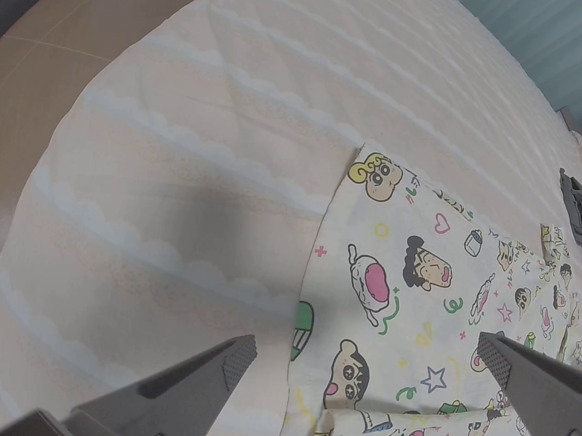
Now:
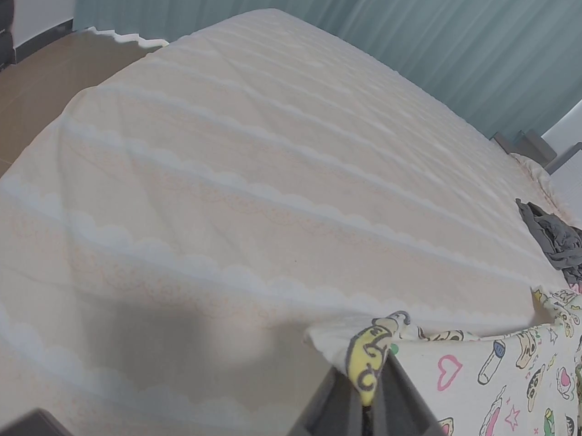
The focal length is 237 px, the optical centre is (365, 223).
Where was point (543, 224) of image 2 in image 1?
[577, 198]
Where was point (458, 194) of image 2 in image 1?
[507, 138]
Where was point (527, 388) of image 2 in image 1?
[514, 296]
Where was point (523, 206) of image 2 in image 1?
[565, 177]
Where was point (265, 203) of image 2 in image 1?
[365, 93]
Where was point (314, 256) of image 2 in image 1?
[393, 135]
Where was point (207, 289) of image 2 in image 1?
[326, 131]
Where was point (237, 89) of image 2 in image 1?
[343, 7]
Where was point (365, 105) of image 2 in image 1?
[443, 43]
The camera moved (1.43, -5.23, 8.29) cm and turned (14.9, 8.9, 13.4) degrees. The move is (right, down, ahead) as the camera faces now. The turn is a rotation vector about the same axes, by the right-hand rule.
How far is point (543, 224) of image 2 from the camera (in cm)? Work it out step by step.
In image 1: (577, 198)
Lens distortion: too large to triangulate
Depth ≈ 55.4 cm
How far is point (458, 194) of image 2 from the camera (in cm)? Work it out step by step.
In image 1: (507, 138)
Lens distortion: too large to triangulate
Depth ≈ 40.3 cm
